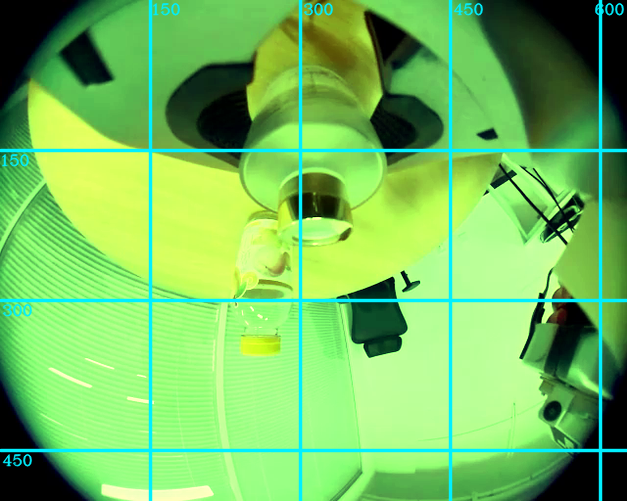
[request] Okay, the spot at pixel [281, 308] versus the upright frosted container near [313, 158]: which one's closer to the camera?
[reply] That would be the upright frosted container near [313, 158].
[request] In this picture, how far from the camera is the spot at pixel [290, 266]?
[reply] Somewhere near 17.2 centimeters.
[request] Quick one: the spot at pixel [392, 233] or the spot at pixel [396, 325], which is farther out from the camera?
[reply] That's the spot at pixel [396, 325].
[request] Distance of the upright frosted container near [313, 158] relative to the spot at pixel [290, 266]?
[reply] ~13.6 centimeters
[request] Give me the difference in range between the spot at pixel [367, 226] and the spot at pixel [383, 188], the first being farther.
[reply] The spot at pixel [367, 226] is farther by 6.5 centimeters.
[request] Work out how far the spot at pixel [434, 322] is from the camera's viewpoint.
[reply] Close to 100.9 centimeters.
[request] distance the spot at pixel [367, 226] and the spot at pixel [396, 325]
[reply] roughly 135.7 centimeters
